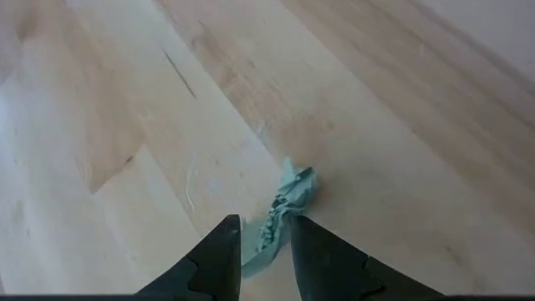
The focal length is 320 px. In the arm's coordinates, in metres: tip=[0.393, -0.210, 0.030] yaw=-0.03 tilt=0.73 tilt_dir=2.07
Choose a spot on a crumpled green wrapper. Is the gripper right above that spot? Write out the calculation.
Crumpled green wrapper: at (279, 212)
Spot straight below the gripper: (274, 231)
Gap right in the picture ≈ 0.002 m
Gap up in the picture ≈ 0.006 m
Picture right, in the arm's axes = (cos(yaw), sin(yaw)) = (cos(-0.03), sin(-0.03)) = (1.000, -0.030)
Picture up, in the arm's axes = (-sin(yaw), cos(yaw)) = (0.030, 1.000)
Move = gap right · picture right + gap up · picture up = 0.002 · (1.000, -0.030) + 0.006 · (0.030, 1.000) = (0.002, 0.006) m
Goal = tip + move = (0.393, -0.210) + (0.002, 0.006) = (0.395, -0.204) m
Distance to move = √(0.002² + 0.006²) = 0.006 m
Lined up (within 0.02 m)? 0.006 < 0.02, so yes
